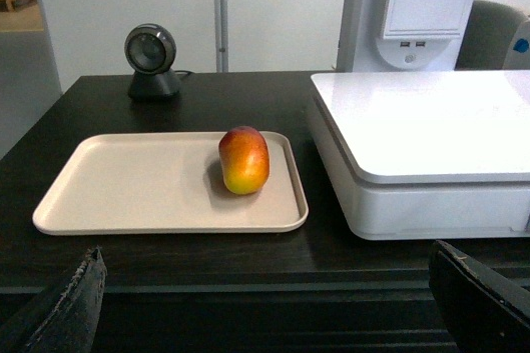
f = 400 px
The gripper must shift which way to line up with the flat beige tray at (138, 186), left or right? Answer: left
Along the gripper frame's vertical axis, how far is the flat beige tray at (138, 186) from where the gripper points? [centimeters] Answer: 20.9 centimeters down
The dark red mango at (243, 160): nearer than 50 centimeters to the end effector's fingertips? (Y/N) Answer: Y
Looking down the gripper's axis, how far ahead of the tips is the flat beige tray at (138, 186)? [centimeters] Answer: 34.3 centimeters
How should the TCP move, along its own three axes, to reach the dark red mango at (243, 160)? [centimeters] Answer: 1.1 centimeters right, then 15.9 centimeters down, then 32.0 centimeters forward
